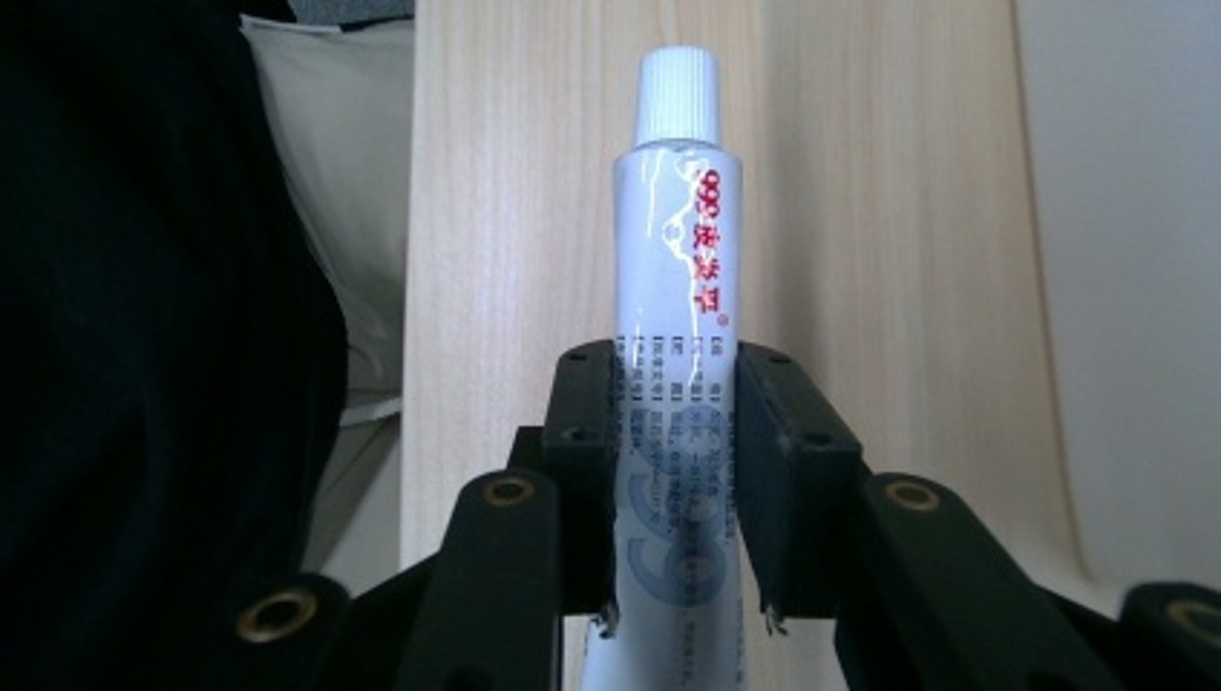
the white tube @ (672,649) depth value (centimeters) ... 9
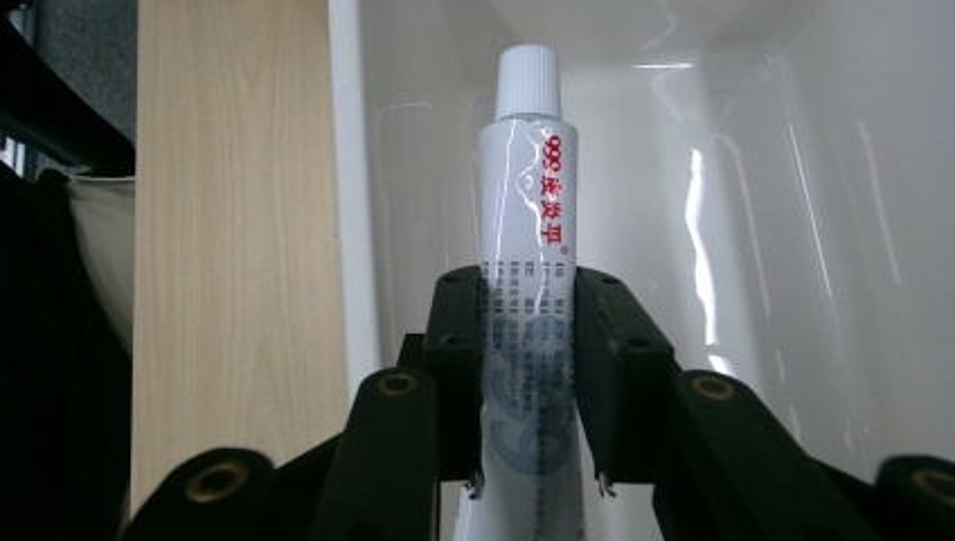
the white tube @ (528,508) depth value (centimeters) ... 9
